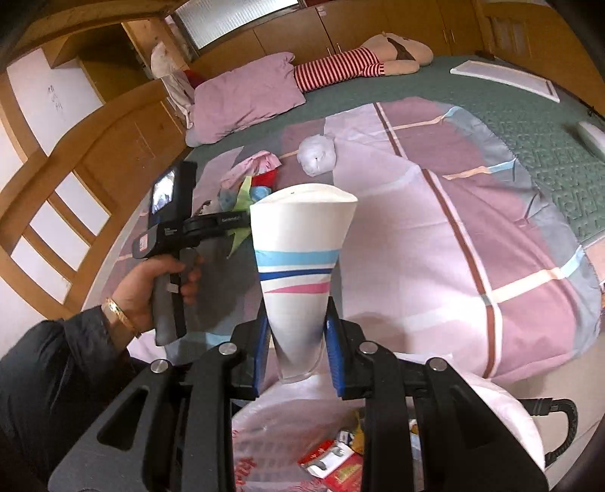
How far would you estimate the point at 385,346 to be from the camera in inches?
7.56

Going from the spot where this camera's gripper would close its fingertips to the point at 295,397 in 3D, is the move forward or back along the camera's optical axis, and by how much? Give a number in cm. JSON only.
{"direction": "forward", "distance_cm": 2.4}

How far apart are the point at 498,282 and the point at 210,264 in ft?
1.32

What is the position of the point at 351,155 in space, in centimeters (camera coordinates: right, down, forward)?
(9.3, -16.3, 39.3)

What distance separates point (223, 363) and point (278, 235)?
0.156ft

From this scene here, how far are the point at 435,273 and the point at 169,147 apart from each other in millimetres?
1144

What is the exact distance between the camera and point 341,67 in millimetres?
805

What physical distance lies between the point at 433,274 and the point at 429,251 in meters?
0.03

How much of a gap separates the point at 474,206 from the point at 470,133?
0.705 feet

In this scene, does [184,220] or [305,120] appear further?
[305,120]

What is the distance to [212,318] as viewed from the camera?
28.9 centimetres

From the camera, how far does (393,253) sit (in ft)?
0.82

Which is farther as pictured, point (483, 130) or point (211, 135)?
point (211, 135)

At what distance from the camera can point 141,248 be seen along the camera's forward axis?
21.5 cm

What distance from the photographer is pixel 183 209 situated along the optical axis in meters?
0.23

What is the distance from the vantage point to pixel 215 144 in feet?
2.86

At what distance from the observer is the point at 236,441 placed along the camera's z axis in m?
0.15

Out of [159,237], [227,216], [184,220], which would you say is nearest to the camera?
[159,237]

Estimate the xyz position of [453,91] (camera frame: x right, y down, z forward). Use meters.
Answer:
(0.472, -0.472, 0.477)

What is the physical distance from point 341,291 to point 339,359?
0.577ft

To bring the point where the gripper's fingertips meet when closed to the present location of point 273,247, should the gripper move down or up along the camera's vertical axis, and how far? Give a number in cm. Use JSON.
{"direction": "up", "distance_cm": 3.6}

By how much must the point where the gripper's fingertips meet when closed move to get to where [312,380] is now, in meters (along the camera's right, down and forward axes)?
(0.008, 0.066, 0.027)

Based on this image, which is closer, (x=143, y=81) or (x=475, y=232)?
(x=475, y=232)

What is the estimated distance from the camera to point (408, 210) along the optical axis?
10.95 inches

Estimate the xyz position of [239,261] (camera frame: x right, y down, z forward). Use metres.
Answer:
(-0.090, 0.024, 0.340)

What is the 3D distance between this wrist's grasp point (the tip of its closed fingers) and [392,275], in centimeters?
14.2

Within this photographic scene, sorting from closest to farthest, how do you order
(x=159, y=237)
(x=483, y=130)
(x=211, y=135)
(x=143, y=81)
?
(x=159, y=237) → (x=483, y=130) → (x=211, y=135) → (x=143, y=81)
